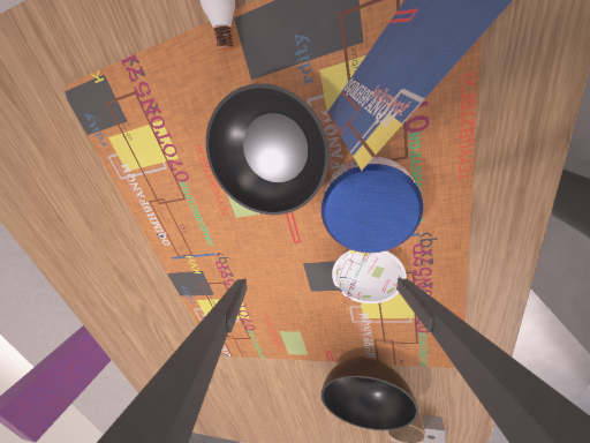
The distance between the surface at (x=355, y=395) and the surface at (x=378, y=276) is 0.220 m.
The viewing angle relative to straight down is 30°.
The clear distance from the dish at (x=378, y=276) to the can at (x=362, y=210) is 0.005 m.
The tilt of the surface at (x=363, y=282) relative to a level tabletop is 2°.
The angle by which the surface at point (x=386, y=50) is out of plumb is 19°.
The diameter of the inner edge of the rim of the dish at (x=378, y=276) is 0.070 m.
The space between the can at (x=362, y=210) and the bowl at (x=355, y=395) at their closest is 0.167 m.
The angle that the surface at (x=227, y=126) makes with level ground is 54°.
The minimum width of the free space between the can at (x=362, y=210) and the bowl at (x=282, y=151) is 0.006 m.
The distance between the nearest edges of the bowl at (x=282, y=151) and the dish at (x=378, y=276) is 0.076 m.
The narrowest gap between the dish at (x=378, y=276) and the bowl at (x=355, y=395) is 0.089 m.
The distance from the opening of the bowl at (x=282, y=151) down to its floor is 0.030 m.
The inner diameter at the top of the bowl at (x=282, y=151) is 0.101 m.
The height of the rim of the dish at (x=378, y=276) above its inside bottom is 0.012 m.
